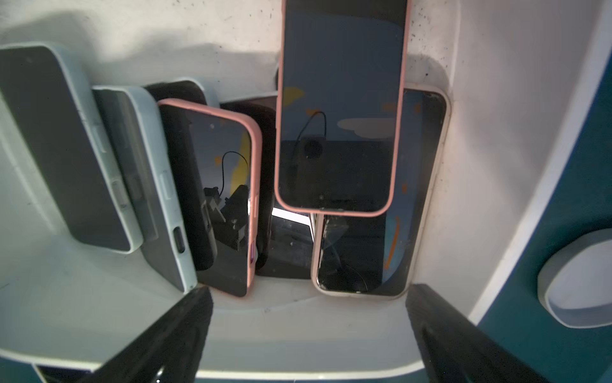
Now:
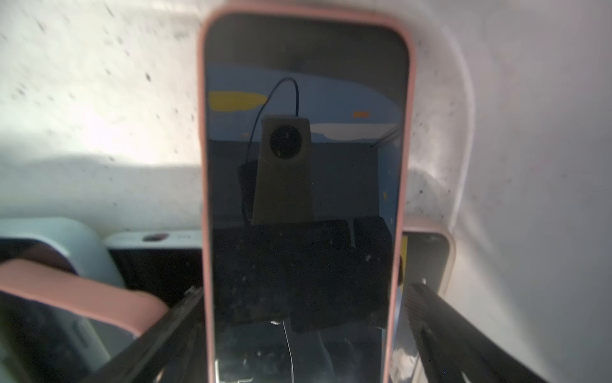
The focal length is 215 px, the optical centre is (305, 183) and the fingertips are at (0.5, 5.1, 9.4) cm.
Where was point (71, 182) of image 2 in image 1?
[196, 63]
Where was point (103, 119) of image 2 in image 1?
[219, 18]
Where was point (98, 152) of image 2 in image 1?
[213, 41]
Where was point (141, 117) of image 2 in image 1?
[240, 16]
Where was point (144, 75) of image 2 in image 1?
out of view
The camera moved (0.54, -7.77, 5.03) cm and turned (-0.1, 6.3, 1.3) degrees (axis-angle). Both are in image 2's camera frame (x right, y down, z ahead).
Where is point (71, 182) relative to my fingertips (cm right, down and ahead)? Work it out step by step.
Same point in image 1: (196, 63)
Lens distortion: small, but non-square pixels can throw off triangulation
Depth by eye ≈ 9.4 cm
Right of the camera = (x - centre x) * depth / focal length = (71 - 305) * 9.4 / 215 = -10.2 cm
Down from the camera = (y - centre y) * depth / focal length = (182 - 183) * 9.4 / 215 = 0.0 cm
Offset = (right, down, depth) - fingertips = (-10.2, 0.0, 9.4) - (0.5, 5.1, 9.4) = (-10.7, -5.1, 0.0) cm
Between the fingers? no
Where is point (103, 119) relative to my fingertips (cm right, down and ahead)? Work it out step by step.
Same point in image 1: (219, 18)
Lens distortion: small, but non-square pixels can throw off triangulation
Depth by eye ≈ 8.5 cm
Right of the camera = (x - centre x) * depth / focal length = (103 - 305) * 8.5 / 215 = -8.0 cm
Down from the camera = (y - centre y) * depth / focal length = (119 - 183) * 8.5 / 215 = -2.5 cm
Offset = (right, down, depth) - fingertips = (-8.0, -2.5, 8.5) - (0.5, 5.1, 9.4) = (-8.5, -7.6, -0.9) cm
Between the fingers? no
